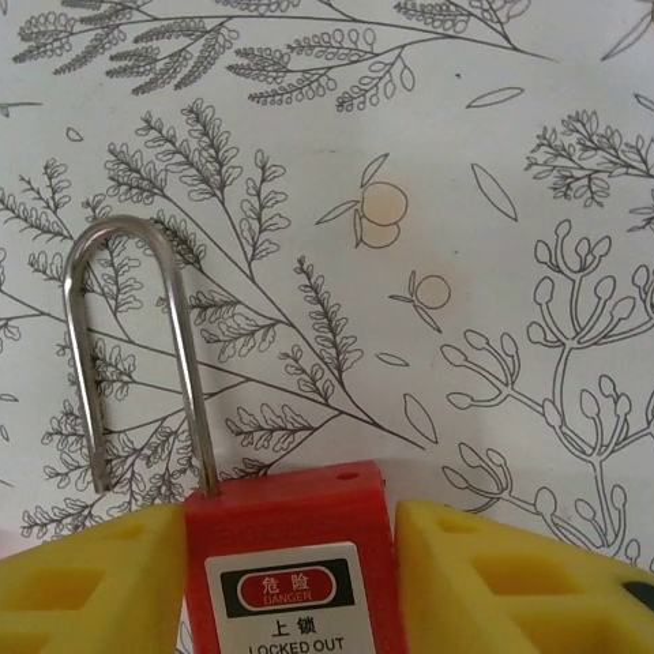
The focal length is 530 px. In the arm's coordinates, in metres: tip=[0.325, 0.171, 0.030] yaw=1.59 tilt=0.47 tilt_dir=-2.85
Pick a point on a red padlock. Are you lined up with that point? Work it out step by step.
Red padlock: at (290, 572)
Going straight down, the gripper lands at: (291, 529)
Offset right in the picture: about 0.000 m
Offset up in the picture: about -0.007 m
Picture right, in the arm's axes = (cos(yaw), sin(yaw)) = (cos(1.59), sin(1.59)) = (-0.019, 1.000)
Picture up, in the arm's axes = (-sin(yaw), cos(yaw)) = (-1.000, -0.019)
Move = offset right * picture right + offset up * picture up = 0.000 * (-0.019, 1.000) + (-0.007) * (-1.000, -0.019) = (0.007, 0.000) m
Target = tip + move = (0.325, 0.171) + (0.007, 0.000) = (0.332, 0.171) m
Length of the move = sqrt(0.007^2 + 0.000^2) = 0.007 m
Lined up (within 0.02 m)? 0.007 < 0.02, so yes
